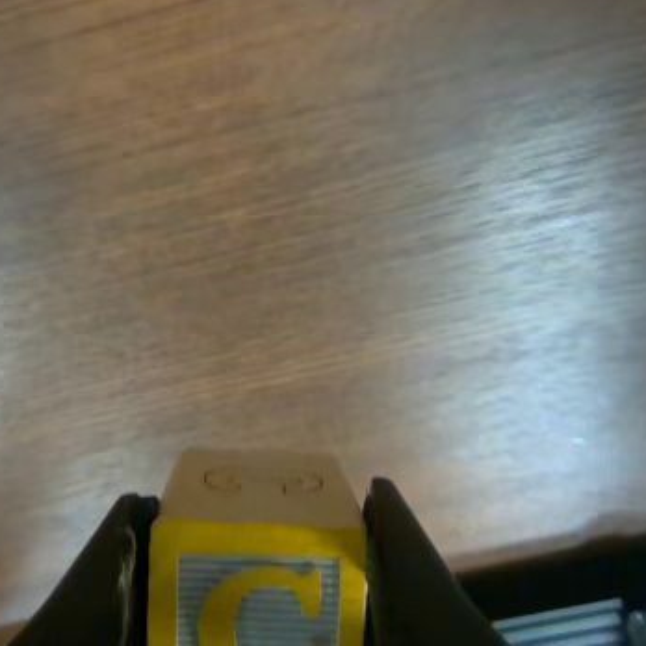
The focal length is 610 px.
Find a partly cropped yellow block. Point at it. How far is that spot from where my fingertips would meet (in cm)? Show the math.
Where the fingertips would meet: pixel (237, 525), depth: about 9.5 cm
Partly cropped yellow block: pixel (260, 526), depth: about 8.4 cm
Forward = object depth - fingertip depth = 8.4 - 9.5 = -1.1 cm
Right of the fingertips: about 0.3 cm
Down from the fingertips: about -0.4 cm
Distance = sqrt(forward^2 + right^2 + down^2) = sqrt((-1.1)^2 + 0.3^2 + (-0.4)^2) = 1.2 cm
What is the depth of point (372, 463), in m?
0.207
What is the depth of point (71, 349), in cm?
16.5
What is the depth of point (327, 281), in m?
0.156
